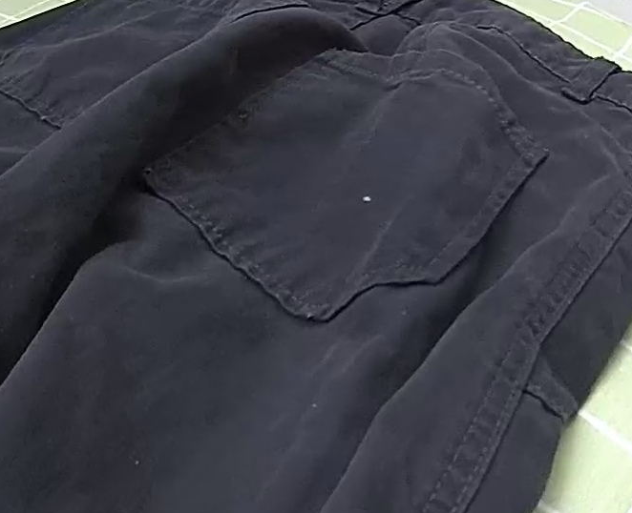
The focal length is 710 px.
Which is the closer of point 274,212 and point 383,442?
point 383,442

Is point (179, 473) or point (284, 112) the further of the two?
point (284, 112)

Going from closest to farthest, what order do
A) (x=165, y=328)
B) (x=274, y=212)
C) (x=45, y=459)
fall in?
(x=45, y=459), (x=165, y=328), (x=274, y=212)

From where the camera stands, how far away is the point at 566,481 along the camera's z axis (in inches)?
7.91

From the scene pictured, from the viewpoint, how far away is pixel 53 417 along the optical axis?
0.188m

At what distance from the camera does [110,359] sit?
203 mm

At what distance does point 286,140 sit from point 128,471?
0.146 metres

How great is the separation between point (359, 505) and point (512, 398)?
0.189ft

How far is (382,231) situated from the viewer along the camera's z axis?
0.808 ft

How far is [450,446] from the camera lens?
186 millimetres

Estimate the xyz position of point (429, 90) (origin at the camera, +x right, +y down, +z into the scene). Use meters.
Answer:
(0.046, -0.070, 0.290)

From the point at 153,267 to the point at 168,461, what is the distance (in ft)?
0.221

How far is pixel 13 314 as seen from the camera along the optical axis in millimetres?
209

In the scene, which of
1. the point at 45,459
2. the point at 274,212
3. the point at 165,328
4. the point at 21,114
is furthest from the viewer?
the point at 21,114

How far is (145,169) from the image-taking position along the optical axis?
10.05 inches

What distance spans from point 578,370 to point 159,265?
14.1 centimetres

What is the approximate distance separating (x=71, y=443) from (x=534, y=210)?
7.10 inches

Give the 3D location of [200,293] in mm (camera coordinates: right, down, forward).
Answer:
(-36, 11, 226)

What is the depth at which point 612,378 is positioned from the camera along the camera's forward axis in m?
0.230

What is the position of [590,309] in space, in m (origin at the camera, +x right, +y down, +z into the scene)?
(0.093, 0.014, 0.231)

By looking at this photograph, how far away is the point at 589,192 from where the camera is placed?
0.262 m

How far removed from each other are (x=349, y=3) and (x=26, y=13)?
23.0 centimetres

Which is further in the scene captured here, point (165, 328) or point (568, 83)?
point (568, 83)
